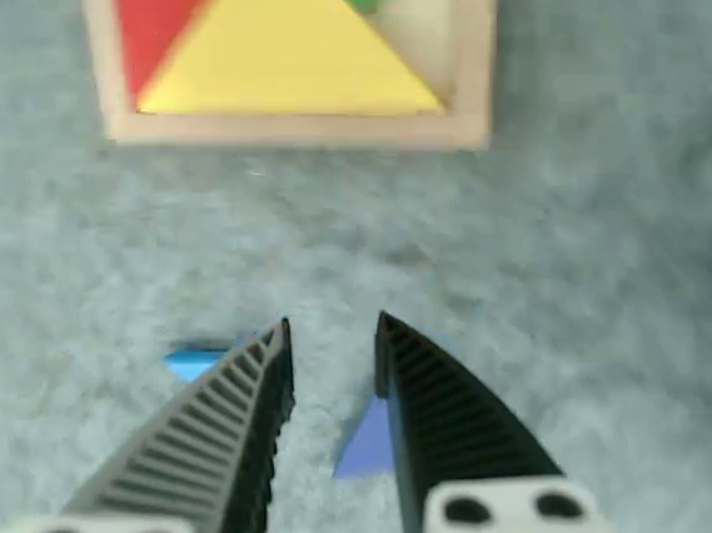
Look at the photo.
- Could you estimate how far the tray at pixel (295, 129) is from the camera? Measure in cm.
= 17.5
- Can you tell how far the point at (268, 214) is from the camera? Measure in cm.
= 19.7
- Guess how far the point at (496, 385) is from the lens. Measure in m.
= 0.202
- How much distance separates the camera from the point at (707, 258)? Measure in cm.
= 17.4
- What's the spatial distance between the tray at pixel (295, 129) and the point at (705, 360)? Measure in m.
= 0.151
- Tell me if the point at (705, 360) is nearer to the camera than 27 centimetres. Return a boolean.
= true
